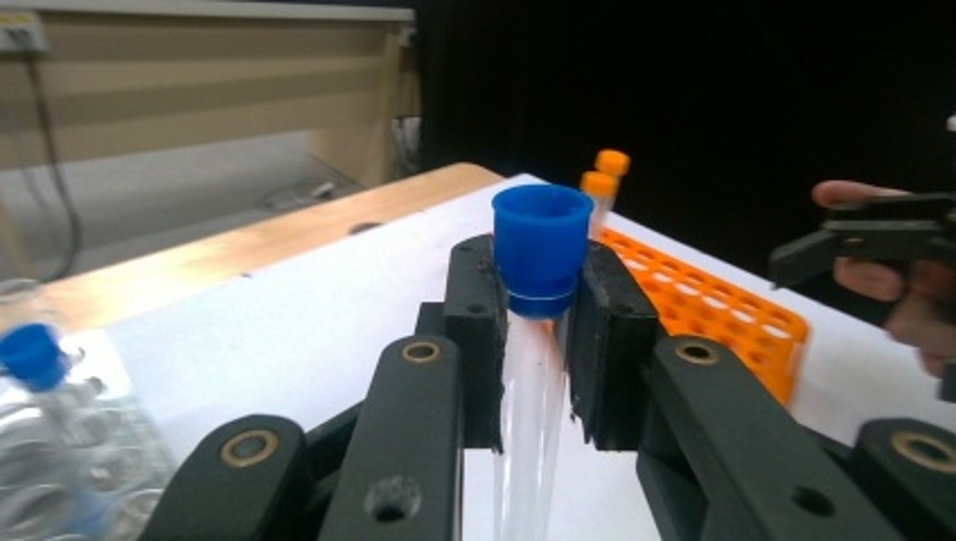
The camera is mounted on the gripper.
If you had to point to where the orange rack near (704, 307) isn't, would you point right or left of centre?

left

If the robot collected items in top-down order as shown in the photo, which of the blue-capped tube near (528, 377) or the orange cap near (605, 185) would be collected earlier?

the orange cap

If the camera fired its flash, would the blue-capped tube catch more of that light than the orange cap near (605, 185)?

yes

